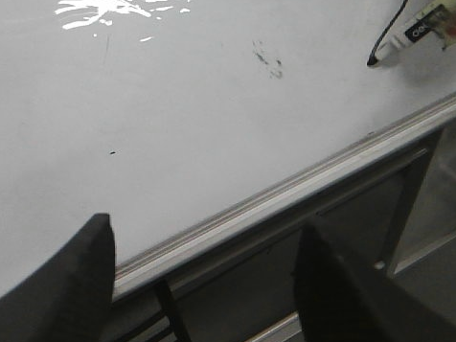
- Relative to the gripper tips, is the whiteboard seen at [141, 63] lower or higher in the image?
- Higher.
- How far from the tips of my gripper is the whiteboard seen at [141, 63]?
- About 6.8 in.
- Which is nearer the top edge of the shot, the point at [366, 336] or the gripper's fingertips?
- The gripper's fingertips.
